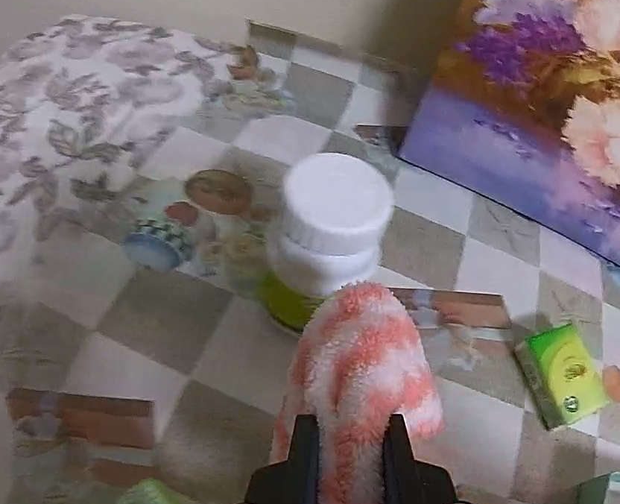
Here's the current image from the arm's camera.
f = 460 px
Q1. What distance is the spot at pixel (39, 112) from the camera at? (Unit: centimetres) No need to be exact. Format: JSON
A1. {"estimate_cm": 37}

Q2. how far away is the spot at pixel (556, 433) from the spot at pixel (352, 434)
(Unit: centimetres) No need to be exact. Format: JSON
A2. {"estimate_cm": 22}

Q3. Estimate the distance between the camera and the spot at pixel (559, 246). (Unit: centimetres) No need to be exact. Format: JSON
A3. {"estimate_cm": 36}

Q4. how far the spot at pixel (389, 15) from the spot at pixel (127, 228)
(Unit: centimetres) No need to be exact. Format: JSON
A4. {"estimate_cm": 31}

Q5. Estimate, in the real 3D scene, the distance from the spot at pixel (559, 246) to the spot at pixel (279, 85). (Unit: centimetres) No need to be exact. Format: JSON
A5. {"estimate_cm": 30}

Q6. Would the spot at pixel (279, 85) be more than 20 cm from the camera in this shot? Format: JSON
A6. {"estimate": true}

